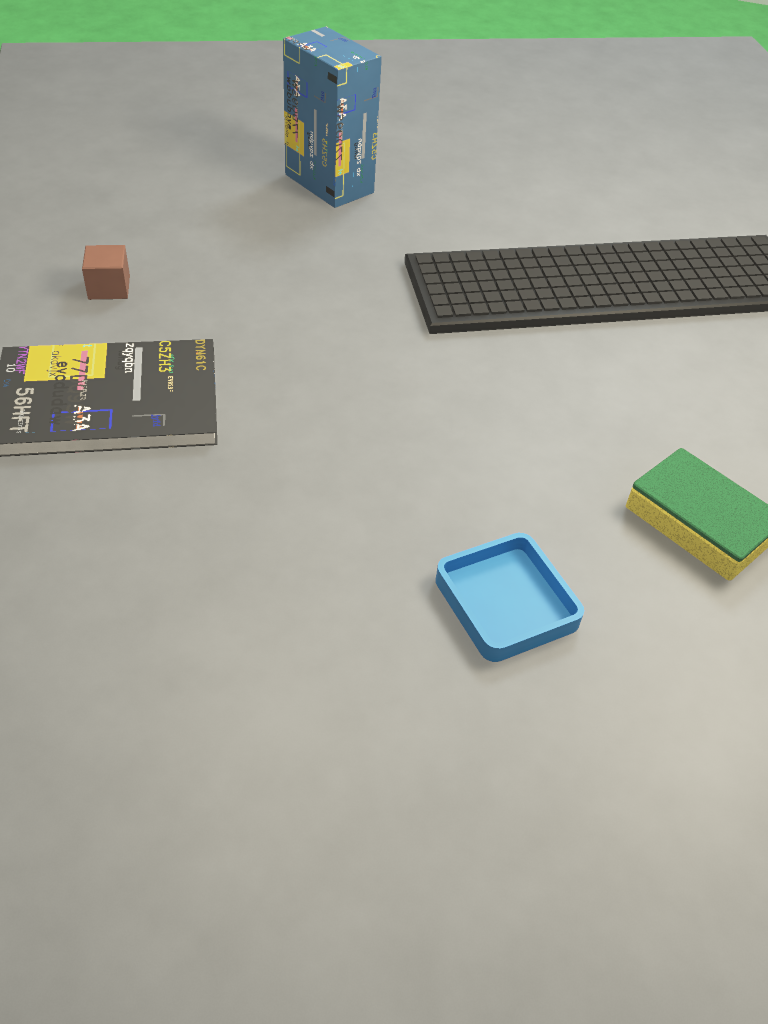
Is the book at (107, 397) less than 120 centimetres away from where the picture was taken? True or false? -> true
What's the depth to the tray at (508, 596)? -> approx. 75 centimetres
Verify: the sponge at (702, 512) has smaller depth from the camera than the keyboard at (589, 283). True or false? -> true
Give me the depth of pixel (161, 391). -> approx. 87 centimetres
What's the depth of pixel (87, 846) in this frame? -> approx. 60 centimetres
